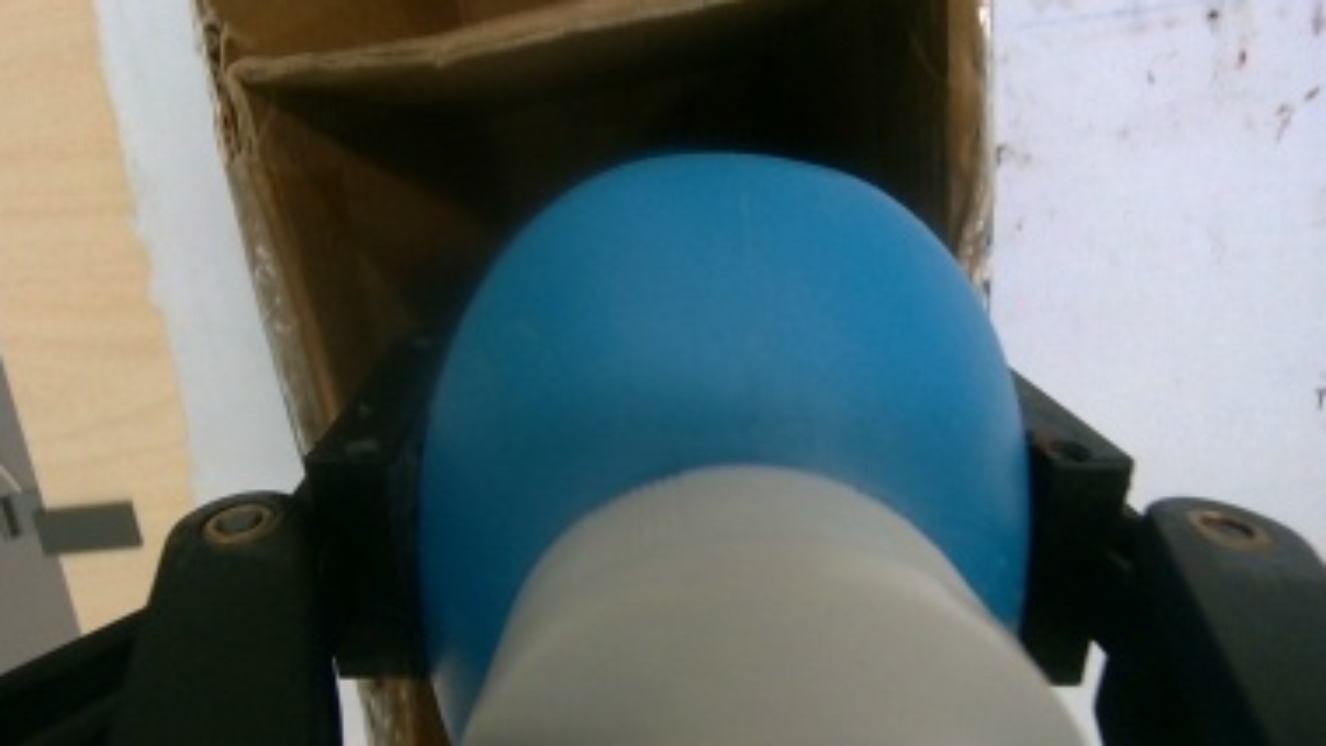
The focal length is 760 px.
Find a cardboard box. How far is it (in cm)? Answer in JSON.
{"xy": [467, 50], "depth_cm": 10.0}
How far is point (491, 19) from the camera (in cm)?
25.2
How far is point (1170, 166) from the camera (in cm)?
24.8
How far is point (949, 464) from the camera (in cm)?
7.2
